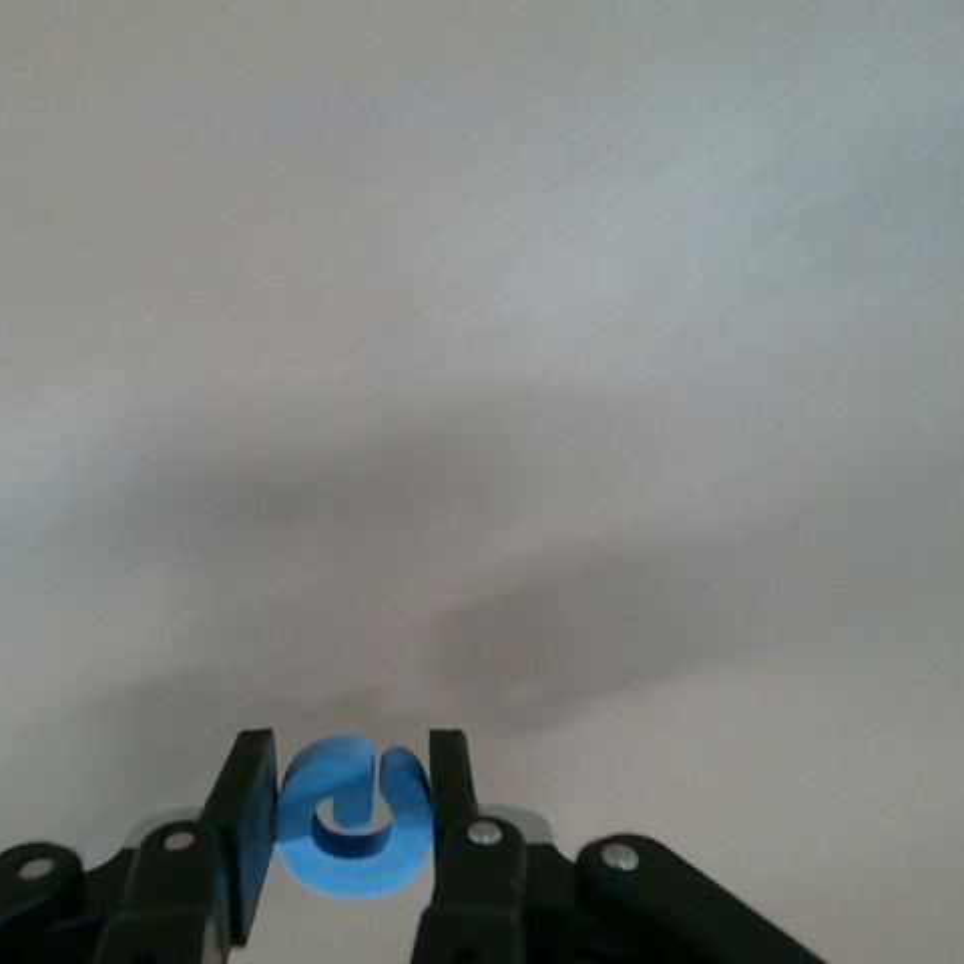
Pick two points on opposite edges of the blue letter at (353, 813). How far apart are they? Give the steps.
True size: about 3.1 cm
Opposite edges: (353, 736), (353, 898)
Apparent size = 898 - 736 = 162 px
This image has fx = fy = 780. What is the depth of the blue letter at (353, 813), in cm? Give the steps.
Depth = focal length * true size / apparent size = 780 * 3.1 / 162 = 14.9 cm
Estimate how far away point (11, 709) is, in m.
0.22
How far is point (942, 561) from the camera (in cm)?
19.0
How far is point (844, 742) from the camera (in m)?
0.20
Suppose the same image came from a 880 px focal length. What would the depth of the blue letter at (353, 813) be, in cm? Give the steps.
Depth = focal length * true size / apparent size = 880 * 3.1 / 162 = 16.8 cm
